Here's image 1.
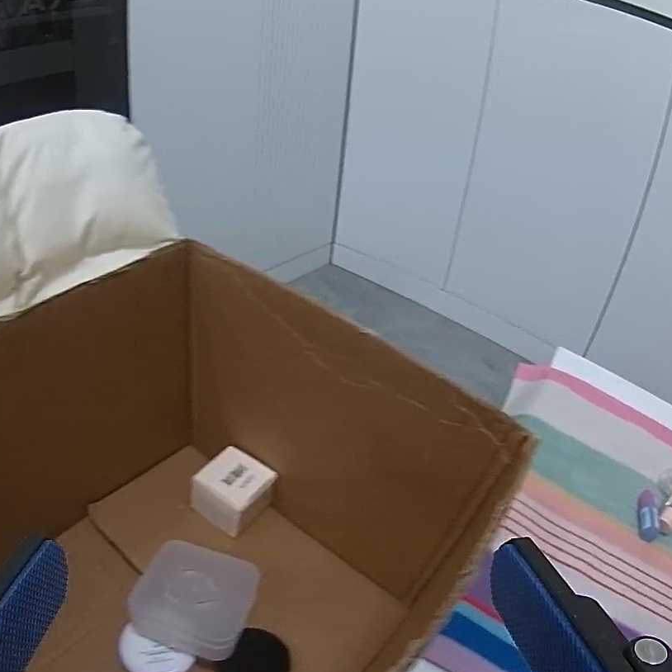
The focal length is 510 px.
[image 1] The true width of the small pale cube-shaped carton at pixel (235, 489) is 57 mm.
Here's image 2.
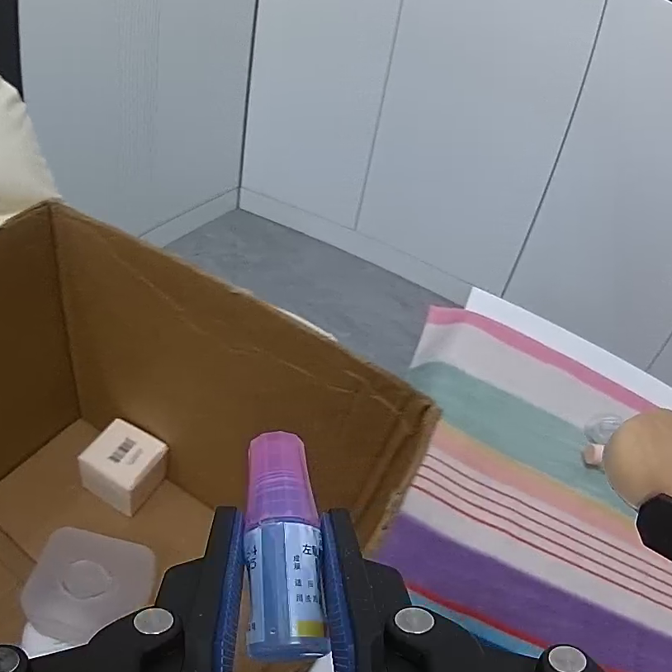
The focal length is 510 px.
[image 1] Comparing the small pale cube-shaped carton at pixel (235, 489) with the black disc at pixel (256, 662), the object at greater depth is the small pale cube-shaped carton.
